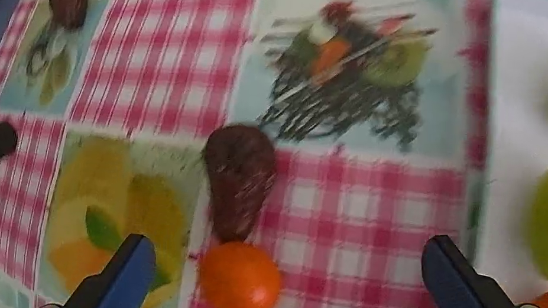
Input: Moving the dark wrinkled fruit near (239, 153) toward the orange near (239, 279): up or down, as seen in the picture?
Output: down
Input: Is the dark wrinkled fruit near (239, 153) too wide to fit between gripper fingers opened all the way to 2.4 inches? Answer yes or no.
Output: no
